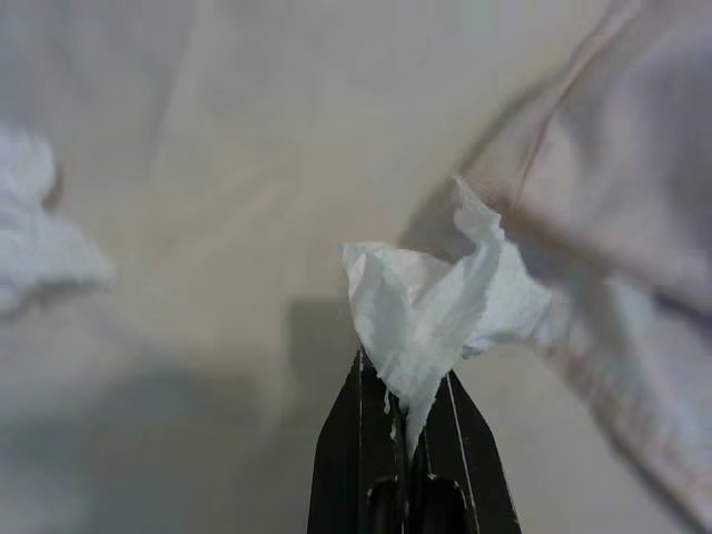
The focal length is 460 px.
Query: Tell which is farther away: the surface at (57, 131) or the surface at (482, 340).
Result: The surface at (57, 131)
Query: Taking depth into account, what's the distance between the surface at (434, 105) and the surface at (692, 515)? No need to be exact. Write numbers in words.
Result: One hundred fifty-nine millimetres
Query: Could you estimate how far the surface at (132, 124) is from the camera? No need to be exact. Write numbers in words.
Result: One hundred eighty-nine millimetres
Query: What is the distance between the camera and the surface at (692, 515)? No need to be exact. Write numbers in words.
Result: One hundred four millimetres
Query: how far the surface at (482, 340) from the surface at (57, 131)
No need to be exact. Write numbers in words.
Result: One hundred eighty-five millimetres
Query: Need depth of the surface at (434, 105) from the camera. No need to be exact. Write numbers in words.
Result: One hundred ninety-two millimetres
